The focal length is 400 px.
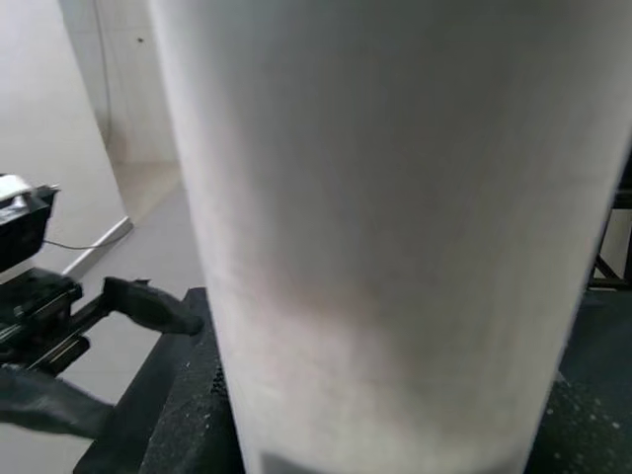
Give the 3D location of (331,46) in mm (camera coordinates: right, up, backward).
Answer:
(1, 17, -37)

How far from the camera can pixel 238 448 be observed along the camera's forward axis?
62 mm

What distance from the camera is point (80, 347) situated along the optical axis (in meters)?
0.243

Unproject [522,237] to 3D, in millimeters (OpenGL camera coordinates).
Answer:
(23, 0, -44)

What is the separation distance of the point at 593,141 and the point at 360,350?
0.114 ft

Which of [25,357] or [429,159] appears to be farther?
[25,357]

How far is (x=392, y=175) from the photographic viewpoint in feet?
0.133

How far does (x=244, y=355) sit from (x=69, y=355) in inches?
9.24

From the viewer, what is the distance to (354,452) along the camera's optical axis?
0.058 meters

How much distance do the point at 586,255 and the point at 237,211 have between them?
0.042m

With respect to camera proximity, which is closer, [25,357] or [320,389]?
[320,389]

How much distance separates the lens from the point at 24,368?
0.202 m

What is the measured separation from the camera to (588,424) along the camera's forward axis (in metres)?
0.063

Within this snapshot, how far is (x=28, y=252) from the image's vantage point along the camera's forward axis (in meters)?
0.224

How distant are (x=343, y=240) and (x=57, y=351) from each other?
0.833ft

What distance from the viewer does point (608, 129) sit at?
1.62 inches

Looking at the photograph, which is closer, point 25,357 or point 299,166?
point 299,166

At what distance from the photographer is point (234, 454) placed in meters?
0.061

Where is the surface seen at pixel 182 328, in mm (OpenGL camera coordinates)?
(-84, -59, -247)
